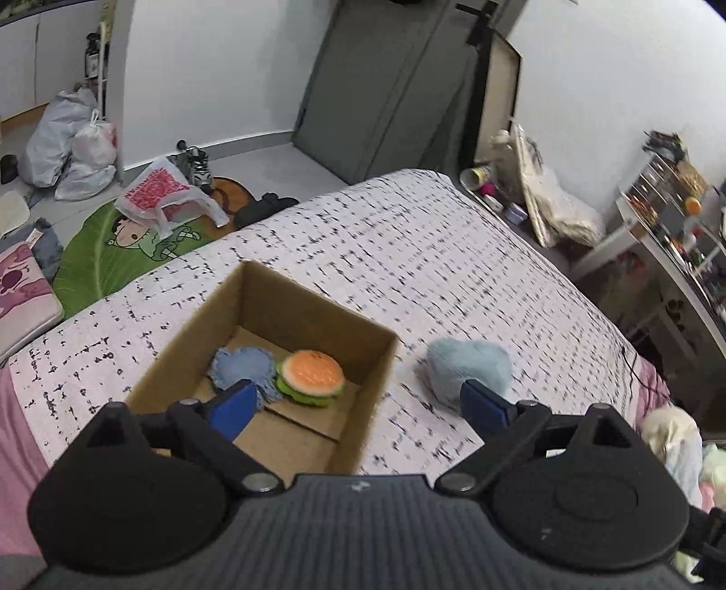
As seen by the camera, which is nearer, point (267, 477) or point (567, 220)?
point (267, 477)

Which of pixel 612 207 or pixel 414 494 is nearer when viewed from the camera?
pixel 414 494

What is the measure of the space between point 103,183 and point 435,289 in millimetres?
1231

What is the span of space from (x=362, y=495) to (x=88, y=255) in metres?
1.138

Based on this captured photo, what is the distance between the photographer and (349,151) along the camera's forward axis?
1473 millimetres

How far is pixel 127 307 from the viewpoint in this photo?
296mm

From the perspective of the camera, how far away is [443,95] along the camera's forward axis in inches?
43.15

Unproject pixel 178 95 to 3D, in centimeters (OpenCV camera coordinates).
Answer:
(-68.1, -77.9, 95.8)

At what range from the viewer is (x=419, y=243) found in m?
0.552

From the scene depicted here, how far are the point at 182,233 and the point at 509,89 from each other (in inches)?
46.98

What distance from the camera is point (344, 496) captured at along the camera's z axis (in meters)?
0.056

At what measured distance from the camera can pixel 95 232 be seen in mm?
852

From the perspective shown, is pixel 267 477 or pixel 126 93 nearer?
pixel 267 477

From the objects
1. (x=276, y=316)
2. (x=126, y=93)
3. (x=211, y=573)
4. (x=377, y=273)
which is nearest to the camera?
(x=211, y=573)

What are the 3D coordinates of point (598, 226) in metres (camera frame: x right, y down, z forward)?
(0.686, -0.221, 0.777)

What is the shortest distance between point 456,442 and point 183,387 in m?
0.281

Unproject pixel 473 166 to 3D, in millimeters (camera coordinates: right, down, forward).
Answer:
(322, -389, 867)

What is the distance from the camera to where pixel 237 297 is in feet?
0.992

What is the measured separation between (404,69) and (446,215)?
910 millimetres

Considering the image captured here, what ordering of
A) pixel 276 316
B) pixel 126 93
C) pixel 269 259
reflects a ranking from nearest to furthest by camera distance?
pixel 276 316 < pixel 269 259 < pixel 126 93

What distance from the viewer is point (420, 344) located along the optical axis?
1.346 ft

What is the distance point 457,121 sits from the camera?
2.570 feet

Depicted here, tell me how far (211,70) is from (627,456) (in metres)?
1.454
